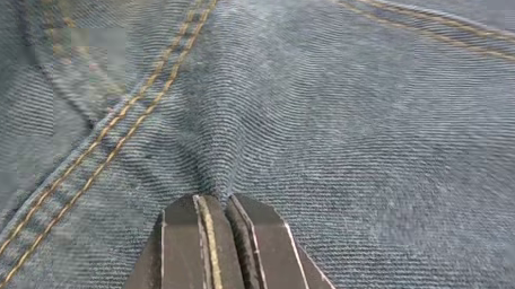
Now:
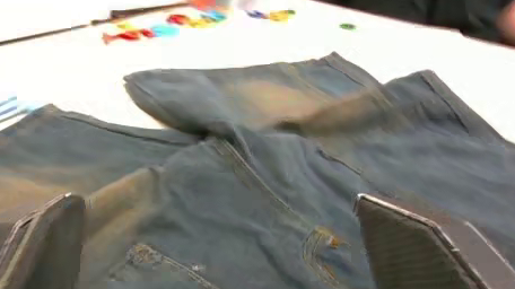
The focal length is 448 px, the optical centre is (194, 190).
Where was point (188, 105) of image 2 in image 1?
out of view
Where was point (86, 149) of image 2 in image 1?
out of view
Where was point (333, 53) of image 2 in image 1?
out of view
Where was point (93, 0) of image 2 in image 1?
out of view
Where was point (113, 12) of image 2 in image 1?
out of view
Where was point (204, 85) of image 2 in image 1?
out of view
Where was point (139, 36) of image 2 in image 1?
out of view
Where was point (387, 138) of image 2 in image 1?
out of view
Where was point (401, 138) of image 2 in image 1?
out of view
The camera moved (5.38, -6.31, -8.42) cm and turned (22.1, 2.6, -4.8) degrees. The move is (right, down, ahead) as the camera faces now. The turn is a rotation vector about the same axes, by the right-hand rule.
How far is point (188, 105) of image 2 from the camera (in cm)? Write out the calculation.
Same point in image 1: out of view, so can't triangulate
Depth ≈ 42.5 cm
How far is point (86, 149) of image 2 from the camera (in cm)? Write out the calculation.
Same point in image 1: out of view, so can't triangulate
Depth ≈ 36.7 cm
